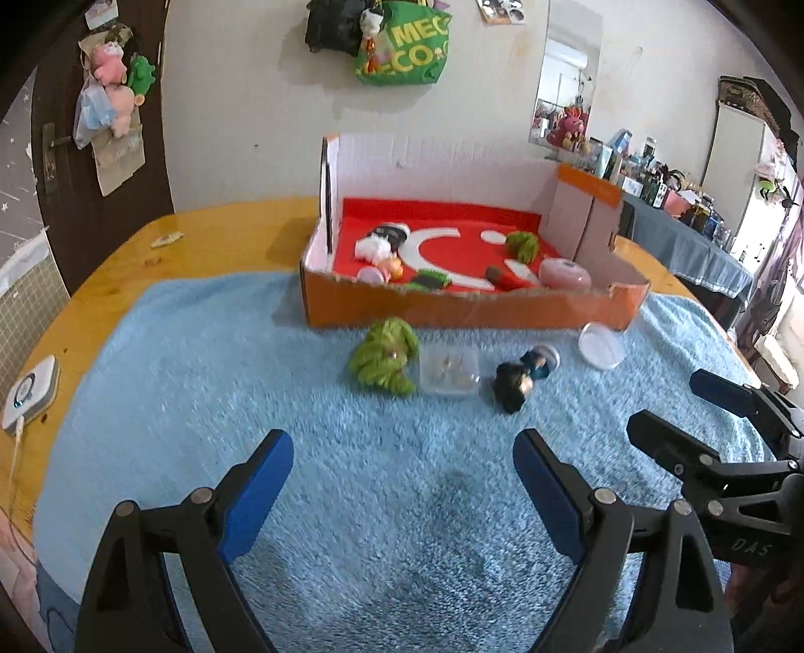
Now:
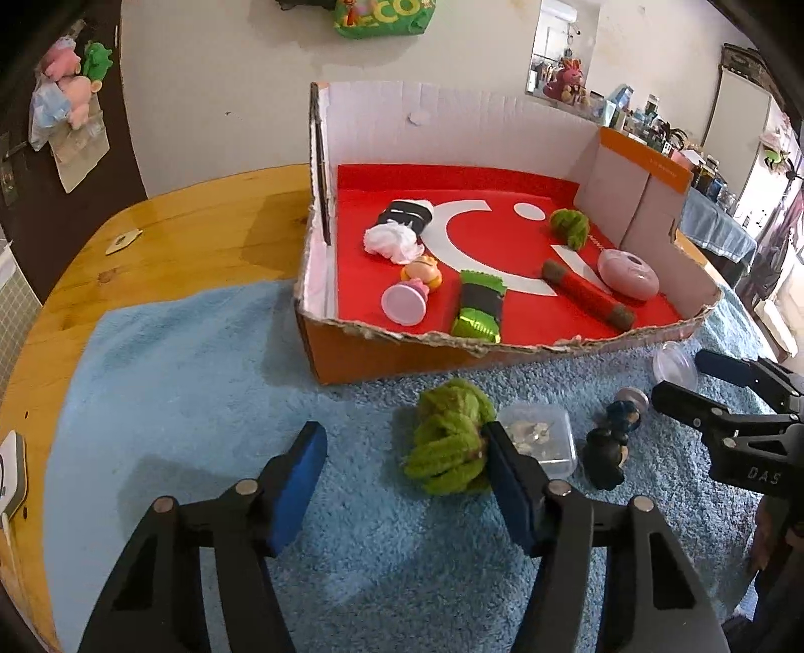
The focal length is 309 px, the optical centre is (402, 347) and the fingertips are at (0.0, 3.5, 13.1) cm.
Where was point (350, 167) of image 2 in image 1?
[352, 200]
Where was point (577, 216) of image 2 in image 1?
[527, 236]
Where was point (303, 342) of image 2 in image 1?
[302, 292]
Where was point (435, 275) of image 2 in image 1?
[397, 269]
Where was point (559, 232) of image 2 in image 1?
[512, 250]
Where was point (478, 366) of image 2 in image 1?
[418, 323]
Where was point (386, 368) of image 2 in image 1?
[351, 312]
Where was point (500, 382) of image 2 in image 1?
[434, 336]
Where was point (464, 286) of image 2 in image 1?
[416, 275]
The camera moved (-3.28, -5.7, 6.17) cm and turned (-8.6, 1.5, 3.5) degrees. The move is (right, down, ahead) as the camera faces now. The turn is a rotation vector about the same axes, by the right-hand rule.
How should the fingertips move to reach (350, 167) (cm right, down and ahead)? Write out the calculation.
In image 1: (352, 200)
Lens distortion: too large to triangulate
Depth ≈ 23.6 cm
Right of the camera ≈ -4.5 cm
Down from the camera ≈ -15.9 cm
Offset = (right, down, depth) - fingertips = (-4.5, -15.9, 23.6) - (0.0, 3.5, 13.1) = (-4.5, -19.4, 10.5) cm
Between the fingers? no
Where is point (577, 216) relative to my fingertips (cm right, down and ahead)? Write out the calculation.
In image 1: (527, 236)
Lens distortion: too large to triangulate
Depth ≈ 21.7 cm
Right of the camera ≈ 15.0 cm
Down from the camera ≈ -11.2 cm
Offset = (right, down, depth) - fingertips = (15.0, -11.2, 21.7) - (0.0, 3.5, 13.1) = (15.0, -14.7, 8.6) cm
Between the fingers? no
